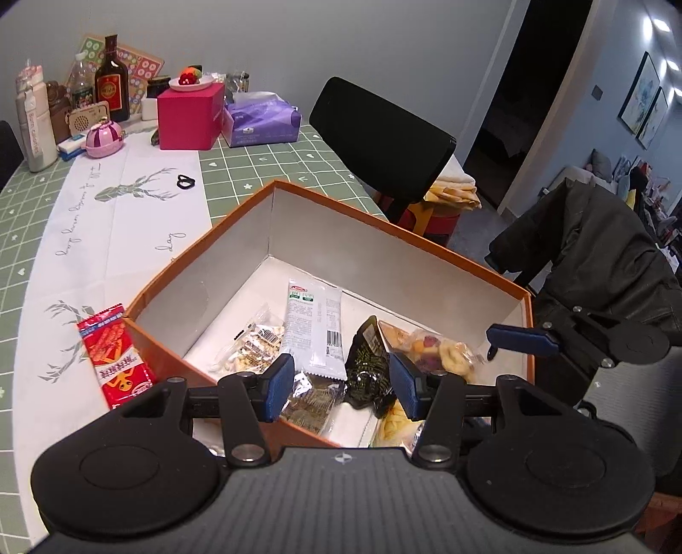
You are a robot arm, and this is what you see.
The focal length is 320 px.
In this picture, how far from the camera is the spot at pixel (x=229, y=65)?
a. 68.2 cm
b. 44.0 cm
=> a.
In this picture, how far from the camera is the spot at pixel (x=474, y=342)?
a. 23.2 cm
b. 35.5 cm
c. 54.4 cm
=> b.
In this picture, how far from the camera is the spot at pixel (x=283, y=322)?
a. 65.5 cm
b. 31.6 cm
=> b.
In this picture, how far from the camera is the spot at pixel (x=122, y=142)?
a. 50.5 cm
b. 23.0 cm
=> a.
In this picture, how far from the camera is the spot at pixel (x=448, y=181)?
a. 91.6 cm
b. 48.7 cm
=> a.
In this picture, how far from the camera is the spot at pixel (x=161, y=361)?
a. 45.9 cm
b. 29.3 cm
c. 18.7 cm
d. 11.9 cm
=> c.
